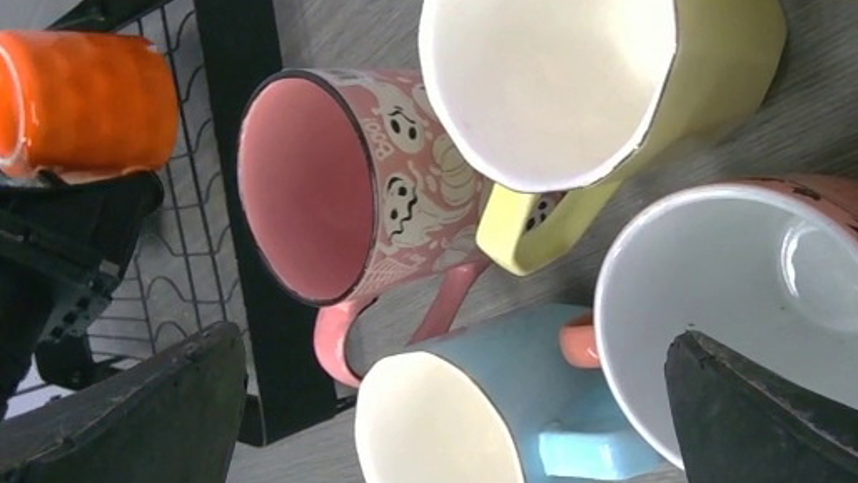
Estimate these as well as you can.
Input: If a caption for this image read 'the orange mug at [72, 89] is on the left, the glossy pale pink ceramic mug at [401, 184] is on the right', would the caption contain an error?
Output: No.
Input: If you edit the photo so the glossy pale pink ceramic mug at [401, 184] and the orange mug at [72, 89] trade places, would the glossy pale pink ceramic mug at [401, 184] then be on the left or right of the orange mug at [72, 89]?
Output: Left.
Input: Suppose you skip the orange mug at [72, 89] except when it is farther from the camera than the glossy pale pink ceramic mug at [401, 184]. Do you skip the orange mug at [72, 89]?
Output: No.
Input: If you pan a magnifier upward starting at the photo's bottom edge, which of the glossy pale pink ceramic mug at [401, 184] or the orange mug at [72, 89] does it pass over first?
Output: The glossy pale pink ceramic mug.
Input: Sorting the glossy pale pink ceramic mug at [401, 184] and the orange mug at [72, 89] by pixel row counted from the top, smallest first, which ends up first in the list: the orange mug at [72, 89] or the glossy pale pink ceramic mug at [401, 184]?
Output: The orange mug.
